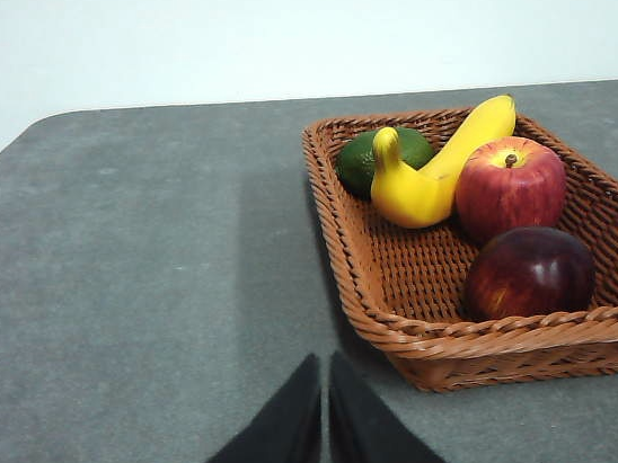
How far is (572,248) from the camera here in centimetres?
25.8

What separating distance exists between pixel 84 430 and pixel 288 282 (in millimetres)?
150

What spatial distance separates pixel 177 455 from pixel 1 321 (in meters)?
0.165

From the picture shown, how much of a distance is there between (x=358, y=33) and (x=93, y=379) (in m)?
0.550

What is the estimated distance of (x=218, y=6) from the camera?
2.099 ft

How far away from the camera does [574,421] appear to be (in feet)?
0.803

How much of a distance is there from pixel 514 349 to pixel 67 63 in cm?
64.4

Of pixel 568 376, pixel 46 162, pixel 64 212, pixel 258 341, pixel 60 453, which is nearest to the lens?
pixel 60 453

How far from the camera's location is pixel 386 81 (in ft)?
2.345

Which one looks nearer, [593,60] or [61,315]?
[61,315]

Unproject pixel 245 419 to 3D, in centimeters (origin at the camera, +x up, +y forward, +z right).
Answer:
(-9.4, 25.5, -3.2)

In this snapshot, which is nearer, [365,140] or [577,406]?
[577,406]

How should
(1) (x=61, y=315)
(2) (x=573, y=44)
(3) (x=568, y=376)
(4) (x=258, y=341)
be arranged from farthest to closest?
(2) (x=573, y=44) > (1) (x=61, y=315) > (4) (x=258, y=341) > (3) (x=568, y=376)

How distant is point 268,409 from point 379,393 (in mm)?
184

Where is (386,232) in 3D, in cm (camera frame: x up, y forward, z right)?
(-0.1, 38.3, 5.8)

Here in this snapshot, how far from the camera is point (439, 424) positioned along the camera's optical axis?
0.810 feet

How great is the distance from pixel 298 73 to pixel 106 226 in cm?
37.3

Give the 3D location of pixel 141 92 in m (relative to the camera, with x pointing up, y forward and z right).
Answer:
(0.181, 0.685, -0.218)

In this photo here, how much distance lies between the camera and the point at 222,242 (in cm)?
39.8

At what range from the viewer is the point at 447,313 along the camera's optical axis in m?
0.303

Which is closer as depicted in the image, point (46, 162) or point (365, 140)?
point (365, 140)

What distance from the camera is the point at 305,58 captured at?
26.95 inches

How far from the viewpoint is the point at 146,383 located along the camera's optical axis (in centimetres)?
27.8
